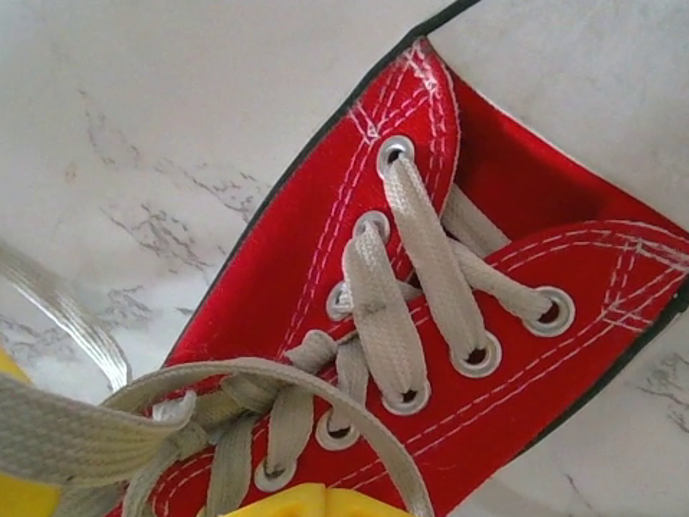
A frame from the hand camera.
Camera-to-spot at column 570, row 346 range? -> 0.108 meters
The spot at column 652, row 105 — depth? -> 0.101 meters
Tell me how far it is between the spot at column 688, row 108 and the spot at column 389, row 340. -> 0.065 meters
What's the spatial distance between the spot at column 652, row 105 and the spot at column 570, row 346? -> 0.045 meters
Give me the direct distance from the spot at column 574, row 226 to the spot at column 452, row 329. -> 0.029 meters
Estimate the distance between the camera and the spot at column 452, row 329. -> 0.109 meters
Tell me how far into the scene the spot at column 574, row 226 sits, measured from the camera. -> 0.105 meters
